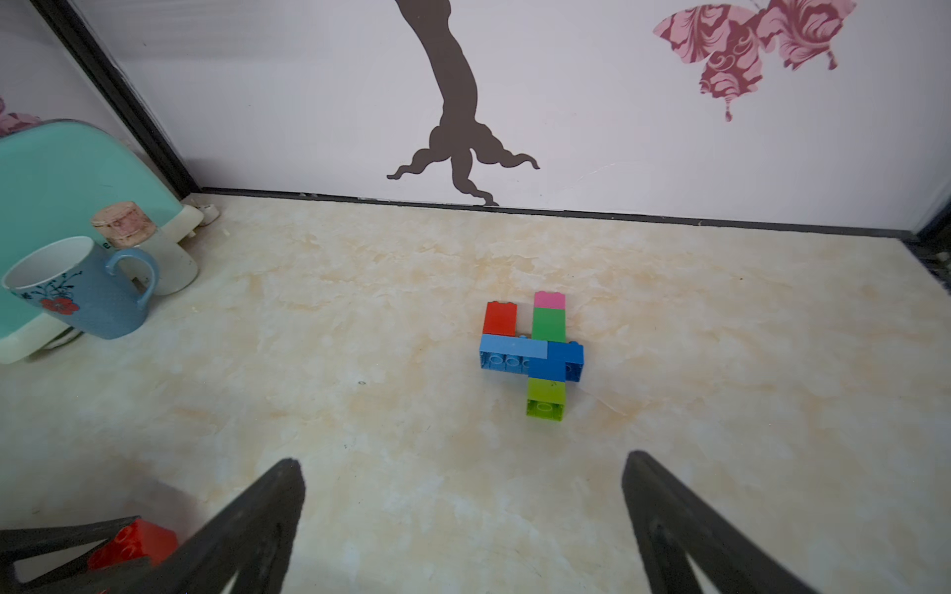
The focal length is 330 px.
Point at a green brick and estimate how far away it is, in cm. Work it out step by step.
Position in the image: (550, 411)
Edge pixels: (527, 407), (562, 413)
Span in pixels = sqrt((562 - 527)^2 + (413 - 407)^2) = 36 px
True span ≈ 3.1 cm
Distance from the camera = focal length * true span / span in pixels = 330 * 3.1 / 36 = 28.4 cm
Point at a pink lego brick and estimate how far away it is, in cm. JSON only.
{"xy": [546, 300], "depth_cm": 35.2}
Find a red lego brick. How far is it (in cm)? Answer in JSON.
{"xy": [500, 312], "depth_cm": 34.8}
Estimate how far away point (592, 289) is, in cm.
39.5
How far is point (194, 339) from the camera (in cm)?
41.0
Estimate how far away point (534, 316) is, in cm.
34.0
